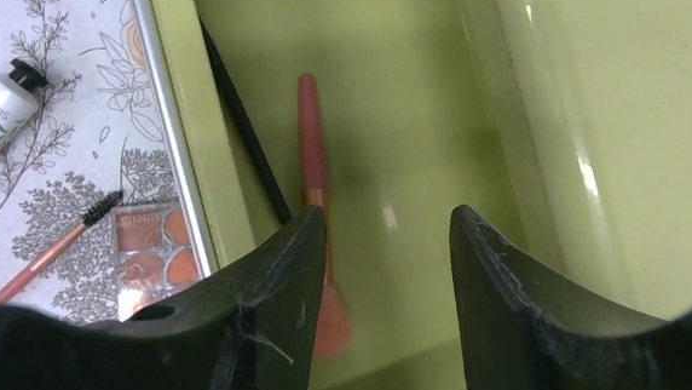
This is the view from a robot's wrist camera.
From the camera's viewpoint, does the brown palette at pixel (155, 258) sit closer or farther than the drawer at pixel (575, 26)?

farther

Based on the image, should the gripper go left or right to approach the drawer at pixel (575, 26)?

right

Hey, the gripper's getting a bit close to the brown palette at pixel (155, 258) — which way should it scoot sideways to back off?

right

